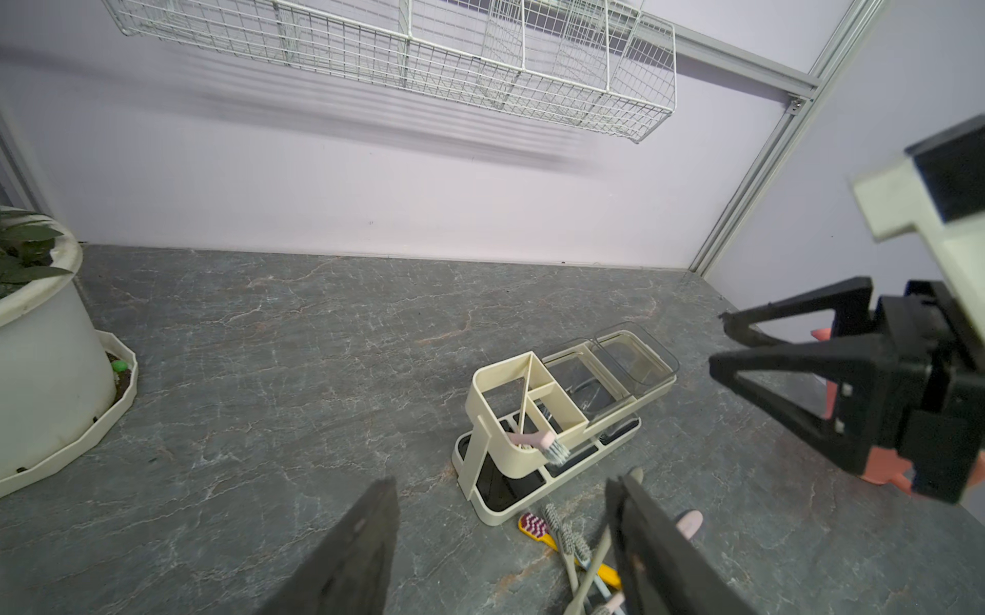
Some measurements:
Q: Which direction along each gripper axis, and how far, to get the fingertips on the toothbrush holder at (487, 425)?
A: 0.7 centimetres left, 11.6 centimetres down and 14.0 centimetres forward.
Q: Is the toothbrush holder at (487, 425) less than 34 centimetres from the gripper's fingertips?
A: Yes.
